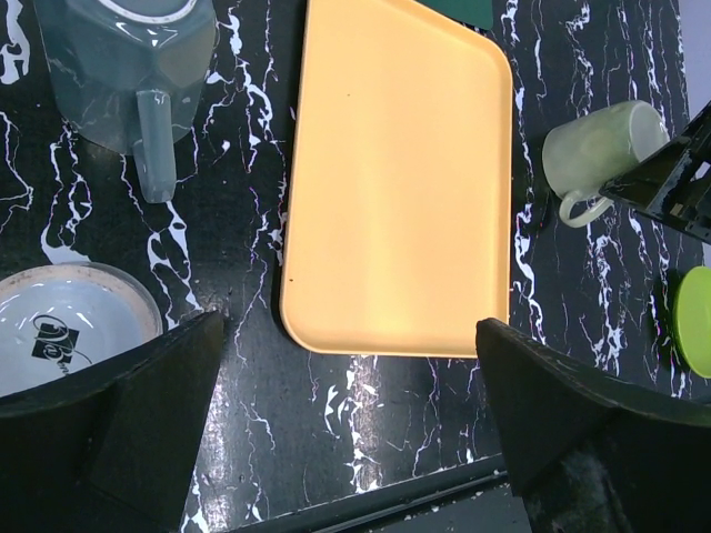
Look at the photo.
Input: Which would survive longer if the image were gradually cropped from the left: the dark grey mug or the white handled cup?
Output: the white handled cup
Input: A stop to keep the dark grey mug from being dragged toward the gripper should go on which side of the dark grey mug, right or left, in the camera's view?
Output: right
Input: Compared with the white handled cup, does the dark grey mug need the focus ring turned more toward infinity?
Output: no
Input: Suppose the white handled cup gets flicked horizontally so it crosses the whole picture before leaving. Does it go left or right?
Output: left
